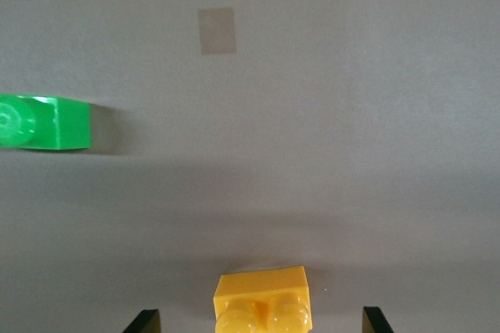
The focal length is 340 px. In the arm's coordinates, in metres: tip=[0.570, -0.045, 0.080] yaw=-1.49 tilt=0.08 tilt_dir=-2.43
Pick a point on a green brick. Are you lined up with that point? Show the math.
Green brick: pixel (44, 122)
Where the gripper would land: (265, 253)
Error right in the picture ≈ -0.119 m
Error up in the picture ≈ 0.095 m
Picture right, in the arm's axes = (cos(yaw), sin(yaw)) = (cos(-1.49), sin(-1.49)) = (0.081, -0.997)
Picture up, in the arm's axes = (-sin(yaw), cos(yaw)) = (0.997, 0.081)
Move = error right * picture right + error up * picture up = -0.119 * (0.081, -0.997) + 0.095 * (0.997, 0.081) = (0.085, 0.126) m
Target = tip + move = (0.570, -0.045) + (0.085, 0.126) = (0.655, 0.081) m
Length of the move = sqrt(0.085^2 + 0.126^2) = 0.152 m
Lined up (within 0.02 m)? 0.152 >= 0.02, so no
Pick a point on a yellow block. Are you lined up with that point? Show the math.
Yellow block: pixel (263, 305)
Where the gripper would land: (265, 253)
Error right in the picture ≈ -0.001 m
Error up in the picture ≈ -0.024 m
Picture right, in the arm's axes = (cos(yaw), sin(yaw)) = (cos(-1.49), sin(-1.49)) = (0.081, -0.997)
Picture up, in the arm's axes = (-sin(yaw), cos(yaw)) = (0.997, 0.081)
Move = error right * picture right + error up * picture up = -0.001 * (0.081, -0.997) + (-0.024) * (0.997, 0.081) = (-0.024, -0.001) m
Target = tip + move = (0.570, -0.045) + (-0.024, -0.001) = (0.546, -0.046) m
Length of the move = sqrt((-0.024)^2 + (-0.001)^2) = 0.024 m
Lined up (within 0.02 m)? 0.024 >= 0.02, so no
